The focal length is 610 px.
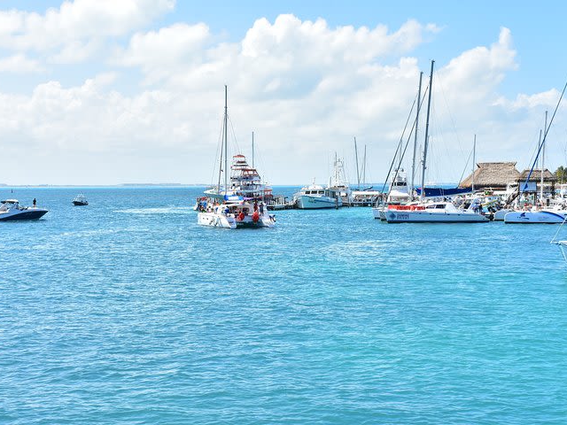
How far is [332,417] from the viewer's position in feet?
45.5

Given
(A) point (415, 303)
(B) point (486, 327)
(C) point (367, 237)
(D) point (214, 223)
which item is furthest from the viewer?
(D) point (214, 223)

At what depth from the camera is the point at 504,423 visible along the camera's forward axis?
13.6 m

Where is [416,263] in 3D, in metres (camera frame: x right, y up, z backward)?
(8.47, -3.24, -38.86)

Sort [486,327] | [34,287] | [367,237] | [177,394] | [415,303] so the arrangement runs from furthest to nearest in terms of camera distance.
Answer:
[367,237]
[34,287]
[415,303]
[486,327]
[177,394]

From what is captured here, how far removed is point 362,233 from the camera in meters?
62.0

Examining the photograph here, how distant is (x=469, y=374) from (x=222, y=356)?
7.03 meters

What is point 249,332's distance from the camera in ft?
69.0

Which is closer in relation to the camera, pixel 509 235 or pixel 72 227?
pixel 509 235

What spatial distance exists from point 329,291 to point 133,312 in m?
9.44

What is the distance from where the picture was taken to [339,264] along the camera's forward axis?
39.1 metres

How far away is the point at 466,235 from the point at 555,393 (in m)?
44.6

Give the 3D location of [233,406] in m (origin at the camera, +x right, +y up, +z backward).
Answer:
(-1.19, -4.62, -14.52)

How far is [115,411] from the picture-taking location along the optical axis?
560 inches

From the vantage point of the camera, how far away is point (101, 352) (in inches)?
731

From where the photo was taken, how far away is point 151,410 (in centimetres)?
1429

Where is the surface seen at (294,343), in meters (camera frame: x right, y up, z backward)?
(0.35, -4.20, -19.52)

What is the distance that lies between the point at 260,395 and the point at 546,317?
44.3ft

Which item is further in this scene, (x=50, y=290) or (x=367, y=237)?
(x=367, y=237)

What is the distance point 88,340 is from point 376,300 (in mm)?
12383

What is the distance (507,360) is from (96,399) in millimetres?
11504

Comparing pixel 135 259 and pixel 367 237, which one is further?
pixel 367 237

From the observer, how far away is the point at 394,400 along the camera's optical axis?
14828mm
